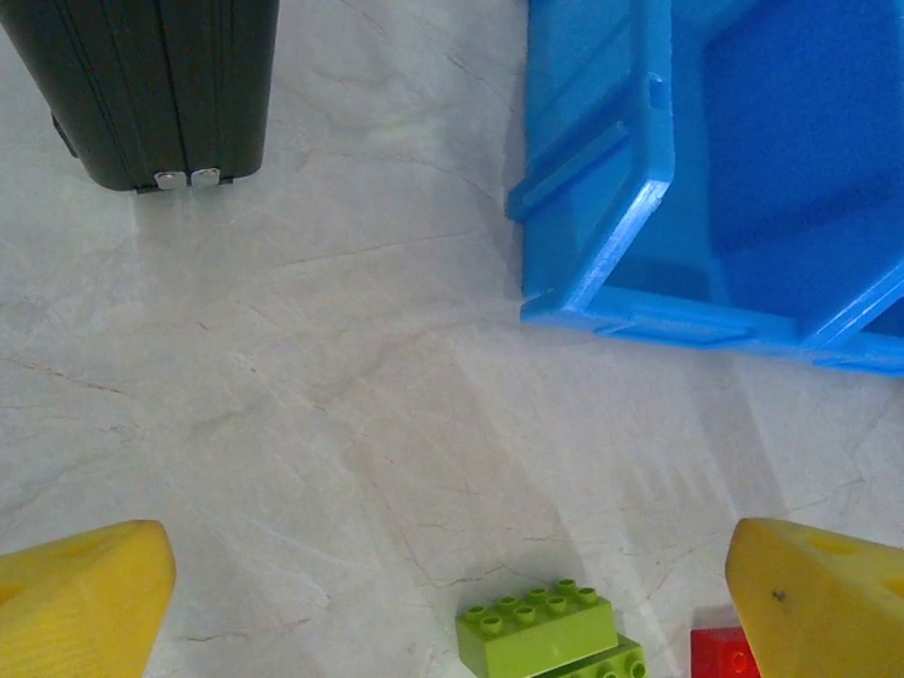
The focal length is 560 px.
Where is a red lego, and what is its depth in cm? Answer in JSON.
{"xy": [721, 650], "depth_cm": 27.9}
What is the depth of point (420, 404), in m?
0.260
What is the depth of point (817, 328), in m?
0.266
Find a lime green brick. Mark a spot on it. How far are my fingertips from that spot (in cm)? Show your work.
Where the fingertips would meet: at (448, 550), depth ≈ 9.3 cm
Lime green brick: at (538, 632), depth ≈ 23.0 cm
Ahead = object depth − fingertip depth = 23.0 − 9.3 = 13.7 cm
Right of the fingertips ≈ 3.9 cm
Down from the fingertips ≈ 8.7 cm
Distance = √(ahead² + right² + down²) = √(13.7² + 3.9² + 8.7²) = 16.7 cm
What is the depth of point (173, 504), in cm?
21.7
